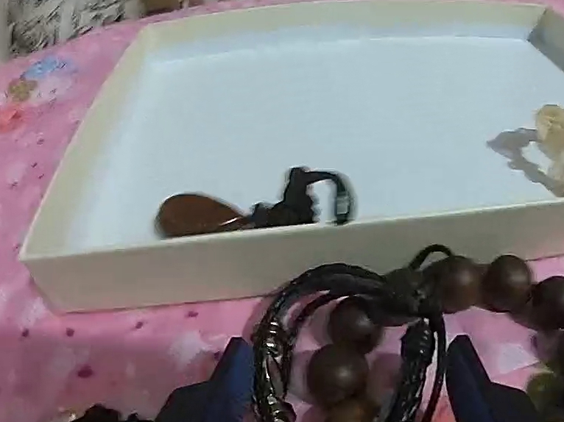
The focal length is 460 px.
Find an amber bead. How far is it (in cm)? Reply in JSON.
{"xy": [339, 373], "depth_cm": 12.7}
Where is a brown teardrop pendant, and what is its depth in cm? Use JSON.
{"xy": [191, 214], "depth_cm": 18.1}
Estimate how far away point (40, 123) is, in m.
0.26
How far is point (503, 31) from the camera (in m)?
0.34
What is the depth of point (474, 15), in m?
0.33
